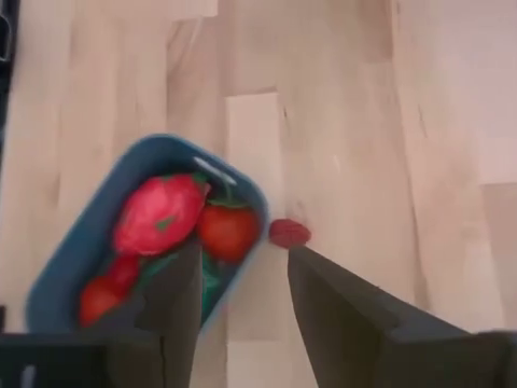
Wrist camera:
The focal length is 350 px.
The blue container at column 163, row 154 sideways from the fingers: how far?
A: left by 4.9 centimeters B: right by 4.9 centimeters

A

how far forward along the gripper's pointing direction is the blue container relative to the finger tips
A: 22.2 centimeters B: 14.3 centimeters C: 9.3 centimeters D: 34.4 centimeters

B

